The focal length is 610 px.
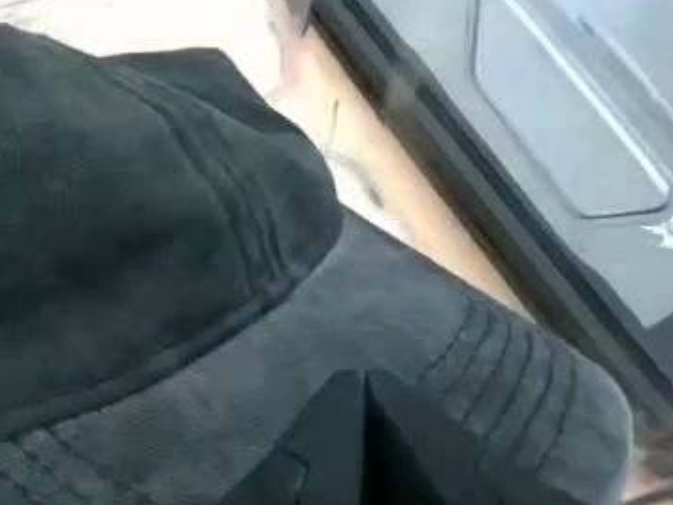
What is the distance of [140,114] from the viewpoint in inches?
6.13

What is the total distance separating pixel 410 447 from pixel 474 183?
0.174m

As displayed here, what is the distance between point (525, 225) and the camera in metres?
0.226

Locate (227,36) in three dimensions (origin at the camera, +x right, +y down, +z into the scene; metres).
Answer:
(-0.048, -0.094, 0.267)

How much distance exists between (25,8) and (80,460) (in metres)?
0.225

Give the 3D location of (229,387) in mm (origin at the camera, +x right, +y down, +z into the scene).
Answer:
(-24, 29, 129)

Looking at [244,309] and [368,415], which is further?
[244,309]

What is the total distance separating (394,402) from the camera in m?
0.087

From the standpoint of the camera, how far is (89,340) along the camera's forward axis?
0.132m

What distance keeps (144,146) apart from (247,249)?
37 mm

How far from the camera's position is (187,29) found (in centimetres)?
26.8

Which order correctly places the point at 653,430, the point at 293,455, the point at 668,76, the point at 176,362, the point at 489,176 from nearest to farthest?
the point at 293,455 → the point at 176,362 → the point at 653,430 → the point at 489,176 → the point at 668,76

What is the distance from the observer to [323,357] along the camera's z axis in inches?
5.20

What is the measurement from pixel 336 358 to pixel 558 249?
12.2 centimetres

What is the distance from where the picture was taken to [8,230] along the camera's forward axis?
13.7 cm

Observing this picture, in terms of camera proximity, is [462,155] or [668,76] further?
[668,76]

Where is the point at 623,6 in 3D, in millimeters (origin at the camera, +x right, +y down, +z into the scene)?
(697, -598, 1555)

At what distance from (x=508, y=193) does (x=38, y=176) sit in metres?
0.160

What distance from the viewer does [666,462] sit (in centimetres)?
18.9

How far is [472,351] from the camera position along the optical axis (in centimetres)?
12.9

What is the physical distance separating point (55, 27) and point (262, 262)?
184 millimetres

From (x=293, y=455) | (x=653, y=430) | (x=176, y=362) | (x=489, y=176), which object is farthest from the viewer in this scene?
(x=489, y=176)

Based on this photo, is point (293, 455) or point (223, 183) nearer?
point (293, 455)
